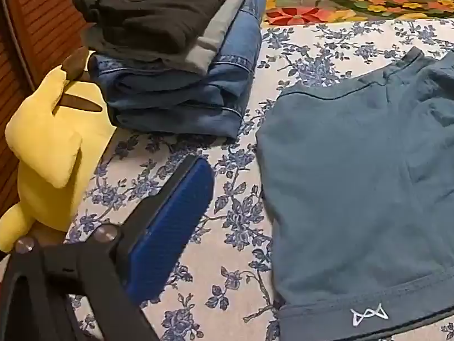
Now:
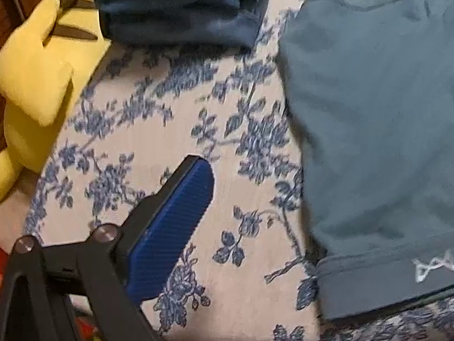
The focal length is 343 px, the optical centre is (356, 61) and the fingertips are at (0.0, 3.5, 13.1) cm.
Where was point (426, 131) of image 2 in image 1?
[374, 209]
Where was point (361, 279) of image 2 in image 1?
[310, 322]
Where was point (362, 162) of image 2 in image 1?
[319, 235]
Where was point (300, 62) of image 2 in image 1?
[273, 154]
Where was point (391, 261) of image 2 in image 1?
[335, 310]
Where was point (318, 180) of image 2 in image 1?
[283, 250]
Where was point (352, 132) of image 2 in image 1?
[313, 211]
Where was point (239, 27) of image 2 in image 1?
[224, 120]
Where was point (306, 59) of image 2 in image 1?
[279, 151]
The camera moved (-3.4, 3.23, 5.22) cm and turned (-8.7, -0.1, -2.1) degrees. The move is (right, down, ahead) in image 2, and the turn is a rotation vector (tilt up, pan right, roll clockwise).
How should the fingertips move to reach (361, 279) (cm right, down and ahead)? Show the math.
Match in image 1: (310, 322)
Lens distortion: too large to triangulate
Depth ≈ 12.7 cm
Right of the camera ≈ 0.2 cm
Down from the camera ≈ 9.5 cm
From the fingertips = (right, down, depth) - fingertips = (0.2, 9.5, 12.7) - (0.0, 3.5, 13.1) = (0.2, 6.0, -0.4) cm
Between the fingers? no
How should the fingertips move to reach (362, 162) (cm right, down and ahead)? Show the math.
Match in image 1: (319, 235)
Lens distortion: too large to triangulate
Depth ≈ 18.3 cm
Right of the camera ≈ 0.3 cm
Down from the camera ≈ 5.6 cm
From the fingertips = (right, down, depth) - fingertips = (0.3, 5.6, 18.3) - (0.0, 3.5, 13.1) = (0.3, 2.1, 5.2) cm
Between the fingers? no
